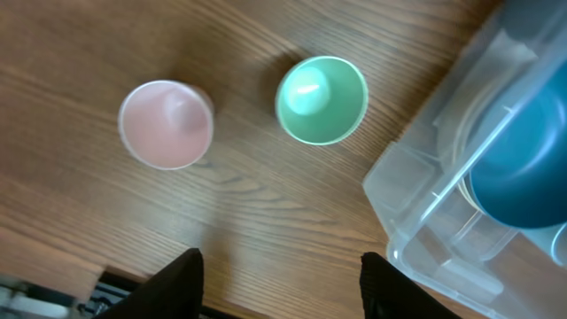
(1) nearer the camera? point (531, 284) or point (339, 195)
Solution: Point (339, 195).
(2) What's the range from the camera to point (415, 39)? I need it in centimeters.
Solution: Around 31.4 centimetres.
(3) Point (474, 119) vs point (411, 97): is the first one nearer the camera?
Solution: Yes.
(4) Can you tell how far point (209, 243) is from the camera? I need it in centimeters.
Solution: Around 38.0 centimetres.
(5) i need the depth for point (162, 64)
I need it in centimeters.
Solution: Around 30.2 centimetres.
